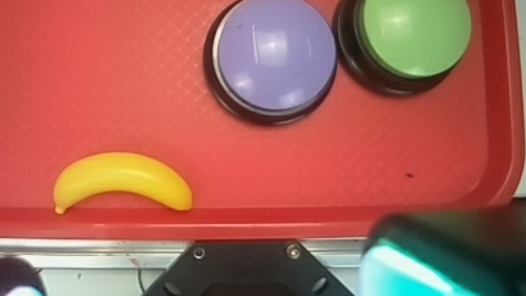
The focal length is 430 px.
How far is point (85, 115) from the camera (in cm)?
28.0
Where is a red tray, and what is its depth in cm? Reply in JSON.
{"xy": [103, 98], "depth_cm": 28.1}
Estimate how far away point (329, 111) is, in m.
0.286
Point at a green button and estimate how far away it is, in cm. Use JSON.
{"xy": [414, 22], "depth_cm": 25.3}
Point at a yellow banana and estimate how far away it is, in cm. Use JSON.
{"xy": [124, 183], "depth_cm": 25.8}
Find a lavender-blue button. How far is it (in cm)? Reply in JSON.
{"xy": [274, 54], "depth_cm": 25.0}
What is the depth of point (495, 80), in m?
0.282
